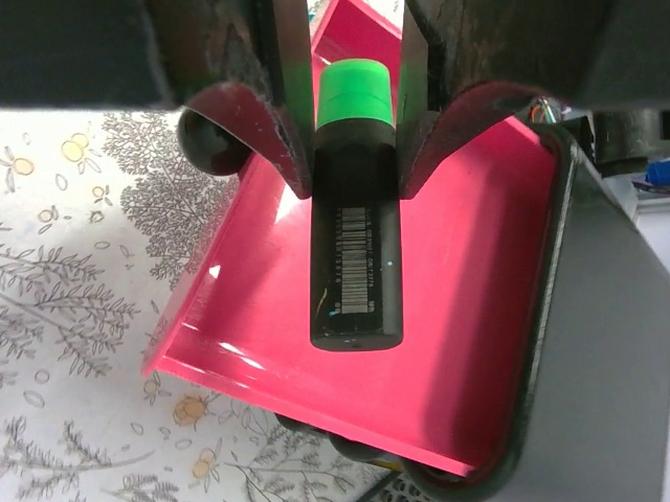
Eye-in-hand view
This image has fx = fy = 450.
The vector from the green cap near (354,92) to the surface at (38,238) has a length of 19.2 cm.
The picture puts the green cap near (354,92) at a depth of 13.8 cm.
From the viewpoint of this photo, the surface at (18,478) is 22.9 cm away.
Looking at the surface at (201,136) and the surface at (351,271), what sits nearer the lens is the surface at (351,271).
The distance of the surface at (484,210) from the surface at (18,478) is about 27.7 cm.
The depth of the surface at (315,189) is 13.3 cm.
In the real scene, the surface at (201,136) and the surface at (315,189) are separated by 5.8 cm, point to point.
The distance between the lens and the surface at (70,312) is 24.5 cm.
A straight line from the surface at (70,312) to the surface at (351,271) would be 19.2 cm long.
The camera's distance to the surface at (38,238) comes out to 23.7 cm.
